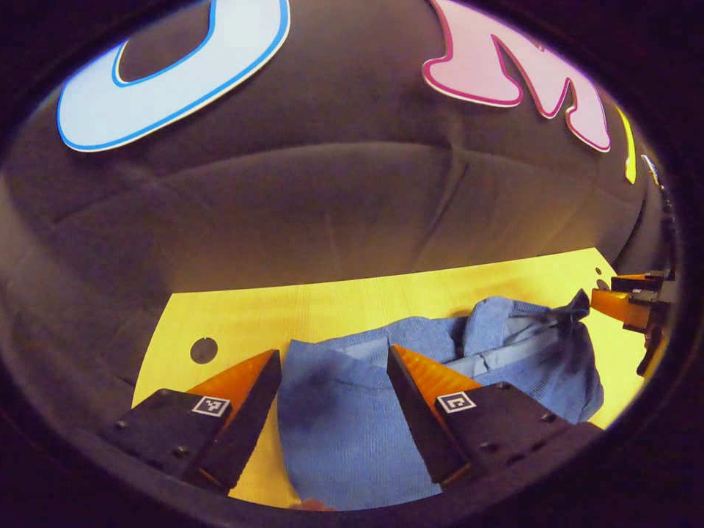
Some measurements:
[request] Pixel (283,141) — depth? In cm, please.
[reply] ~15.5 centimetres
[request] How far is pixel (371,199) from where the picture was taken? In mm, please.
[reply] ~219 millimetres
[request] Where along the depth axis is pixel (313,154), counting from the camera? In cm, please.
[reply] ~16.9 centimetres
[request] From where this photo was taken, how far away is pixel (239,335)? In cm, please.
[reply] ~32.0 centimetres
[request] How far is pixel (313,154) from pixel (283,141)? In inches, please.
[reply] ~1.1 inches
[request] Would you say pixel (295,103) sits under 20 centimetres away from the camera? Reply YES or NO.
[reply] YES
